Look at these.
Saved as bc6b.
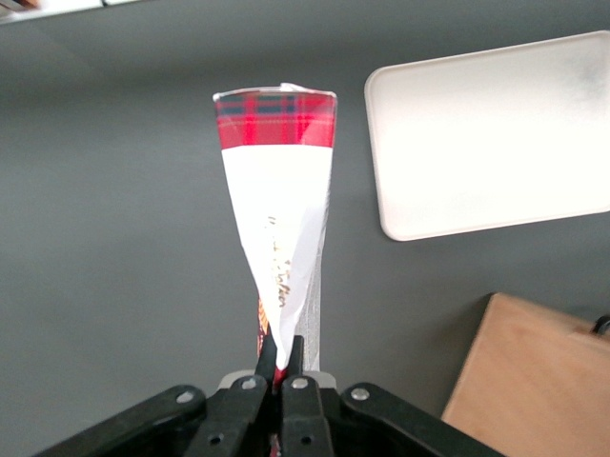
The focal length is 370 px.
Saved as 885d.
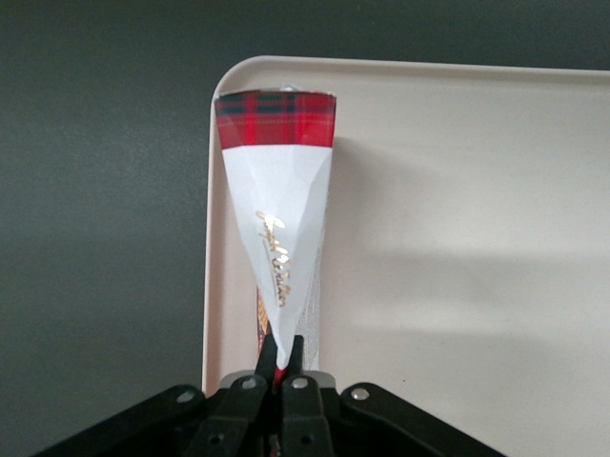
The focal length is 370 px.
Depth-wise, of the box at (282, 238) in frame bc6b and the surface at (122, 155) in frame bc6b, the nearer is the box at (282, 238) in frame bc6b.
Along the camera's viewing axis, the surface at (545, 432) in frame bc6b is 0.416m out.
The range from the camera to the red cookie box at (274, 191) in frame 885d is 0.127m.
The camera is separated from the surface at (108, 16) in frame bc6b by 0.554m.
